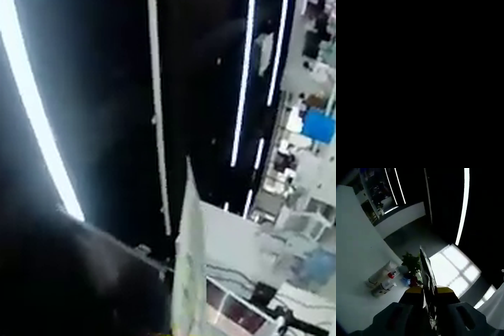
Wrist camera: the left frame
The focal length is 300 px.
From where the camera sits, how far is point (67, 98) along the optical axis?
7.722 ft

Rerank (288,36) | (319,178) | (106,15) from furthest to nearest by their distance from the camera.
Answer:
(288,36)
(319,178)
(106,15)

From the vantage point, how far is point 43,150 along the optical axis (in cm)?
201.0

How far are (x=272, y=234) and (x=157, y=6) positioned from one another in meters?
3.296

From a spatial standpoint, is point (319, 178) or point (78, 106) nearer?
point (78, 106)

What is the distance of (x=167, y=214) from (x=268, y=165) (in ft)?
7.805

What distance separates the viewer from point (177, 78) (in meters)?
3.568

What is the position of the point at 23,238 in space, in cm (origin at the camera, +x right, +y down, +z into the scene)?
(-131.3, 59.9, 241.4)

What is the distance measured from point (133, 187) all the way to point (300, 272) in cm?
245.2

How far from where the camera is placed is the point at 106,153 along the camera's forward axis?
2970 millimetres

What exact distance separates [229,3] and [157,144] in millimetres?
2370

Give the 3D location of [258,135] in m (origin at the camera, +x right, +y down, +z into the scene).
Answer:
(1.797, -0.672, 5.777)

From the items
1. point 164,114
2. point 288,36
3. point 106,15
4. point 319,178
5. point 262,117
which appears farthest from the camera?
point 262,117

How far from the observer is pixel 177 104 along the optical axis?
3788mm

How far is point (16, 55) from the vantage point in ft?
4.977

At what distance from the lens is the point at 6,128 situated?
77.95 inches

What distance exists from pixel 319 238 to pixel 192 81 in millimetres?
2639

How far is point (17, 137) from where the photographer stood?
2084mm

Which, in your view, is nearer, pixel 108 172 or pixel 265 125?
pixel 108 172

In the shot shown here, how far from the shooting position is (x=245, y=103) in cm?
517.4

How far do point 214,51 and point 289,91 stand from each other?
1.894 m

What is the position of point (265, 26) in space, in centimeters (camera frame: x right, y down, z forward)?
(175.7, -269.9, 491.6)
